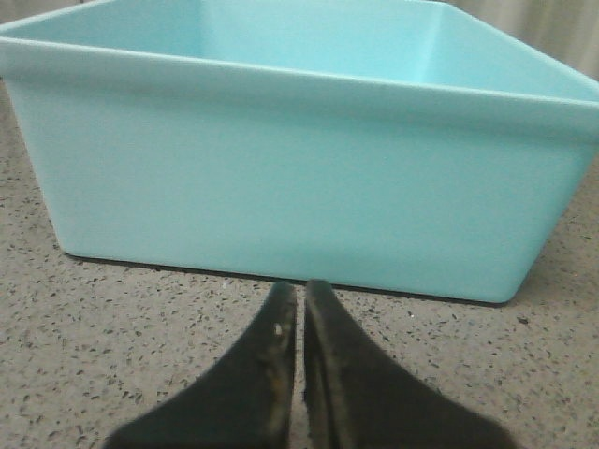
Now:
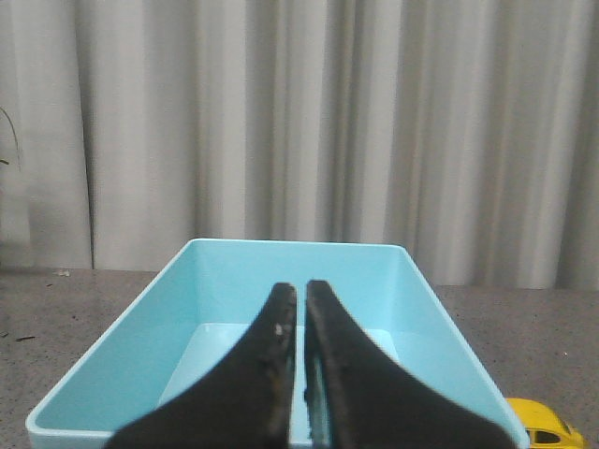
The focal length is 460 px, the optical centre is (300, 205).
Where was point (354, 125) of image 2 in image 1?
out of view
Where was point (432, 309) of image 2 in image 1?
[497, 37]
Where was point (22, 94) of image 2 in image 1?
out of view
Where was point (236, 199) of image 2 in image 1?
out of view
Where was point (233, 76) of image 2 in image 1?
out of view
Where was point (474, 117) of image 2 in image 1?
out of view
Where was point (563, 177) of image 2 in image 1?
out of view
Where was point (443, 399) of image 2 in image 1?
on the gripper
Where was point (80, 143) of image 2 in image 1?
out of view
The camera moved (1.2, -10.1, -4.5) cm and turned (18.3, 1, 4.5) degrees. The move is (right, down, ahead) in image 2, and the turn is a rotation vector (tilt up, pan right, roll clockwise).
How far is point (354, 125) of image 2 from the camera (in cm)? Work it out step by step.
Same point in image 1: out of view, so can't triangulate
Depth ~ 68.4 cm
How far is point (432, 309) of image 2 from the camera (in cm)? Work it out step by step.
Same point in image 1: (497, 37)
Lens distortion: small
Corrected for the turn = (497, 37) rotated by (-18.3, -1, -4.5) degrees = (468, 178)
Shift in y = 178 - 309 = -131 px
Pixels from centre = 178 - 205 = -27 px
Depth = (focal length * move down - pixels from centre * move ahead) / shift = (460 * (-10.1) - (-27) * (-4.5)) / (-131) = (-4646 - 121.5) / (-131) = -4767.5 / (-131) = 36.4 cm
